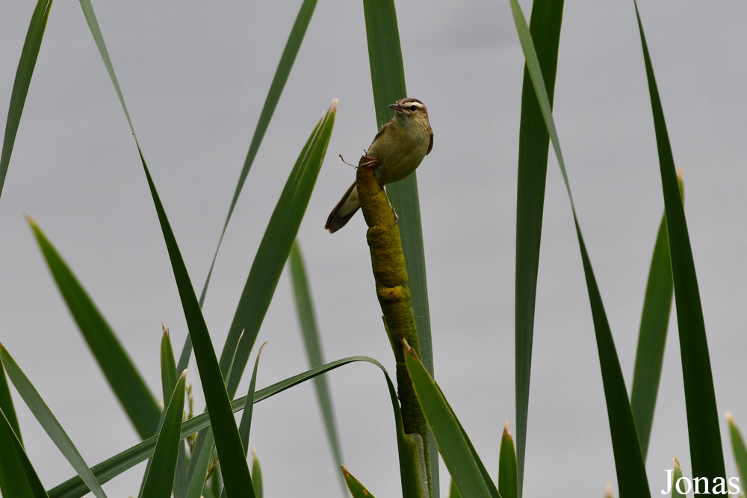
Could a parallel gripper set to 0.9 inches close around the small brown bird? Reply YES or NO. NO
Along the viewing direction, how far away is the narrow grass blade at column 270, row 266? About 24.4 inches
